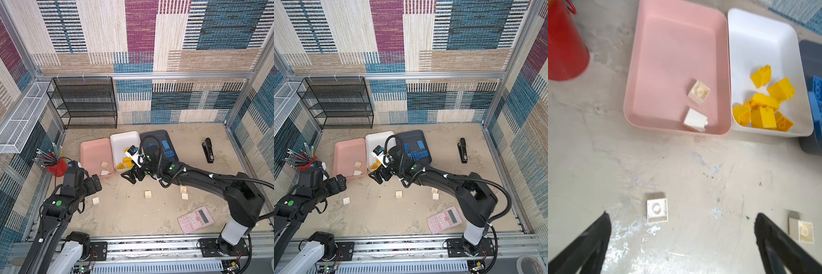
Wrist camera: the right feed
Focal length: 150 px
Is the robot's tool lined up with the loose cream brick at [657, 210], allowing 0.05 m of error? no
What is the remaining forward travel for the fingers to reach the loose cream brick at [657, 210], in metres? 0.102
